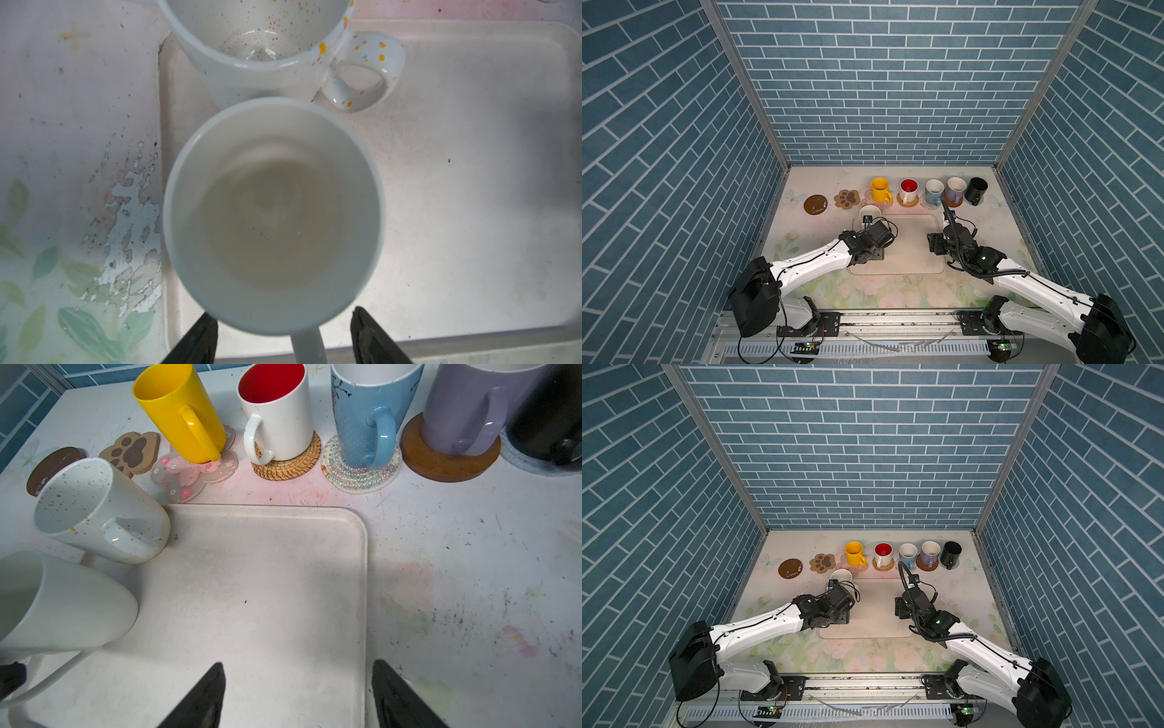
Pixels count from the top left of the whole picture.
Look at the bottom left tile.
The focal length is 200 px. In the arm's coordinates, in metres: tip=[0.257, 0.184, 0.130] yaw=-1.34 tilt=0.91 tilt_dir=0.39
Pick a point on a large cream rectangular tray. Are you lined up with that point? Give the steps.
Large cream rectangular tray: pixel (267, 585)
Where the gripper would land if lowered vertically: (318, 661)
Gap right in the picture ≈ -0.056 m
Gap up in the picture ≈ 0.074 m
Picture right, in the arm's axes = (cos(yaw), sin(yaw)) = (cos(-1.34), sin(-1.34)) = (0.229, -0.973)
Picture up, in the arm's axes = (-sin(yaw), cos(yaw)) = (0.973, 0.229)
Move = gap right × picture right + gap up × picture up = -0.056 × (0.229, -0.973) + 0.074 × (0.973, 0.229) = (0.059, 0.071) m
New position = tip + move = (0.257, 0.184) + (0.059, 0.071) = (0.316, 0.255) m
Length of the move = √(0.059² + 0.071²) = 0.092 m
Lined up (within 0.02 m)? 0.092 ≥ 0.02, so no
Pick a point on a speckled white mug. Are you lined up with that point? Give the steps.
Speckled white mug: pixel (101, 512)
Where the gripper would land if lowered vertically: (318, 661)
Gap right in the picture ≈ -0.197 m
Gap up in the picture ≈ 0.120 m
Picture right, in the arm's axes = (cos(yaw), sin(yaw)) = (cos(-1.34), sin(-1.34)) = (0.229, -0.973)
Picture up, in the arm's axes = (-sin(yaw), cos(yaw)) = (0.973, 0.229)
Move = gap right × picture right + gap up × picture up = -0.197 × (0.229, -0.973) + 0.120 × (0.973, 0.229) = (0.072, 0.219) m
New position = tip + move = (0.257, 0.184) + (0.072, 0.219) = (0.329, 0.403) m
Length of the move = √(0.072² + 0.219²) = 0.231 m
Lined up (within 0.02 m)? 0.231 ≥ 0.02, so no
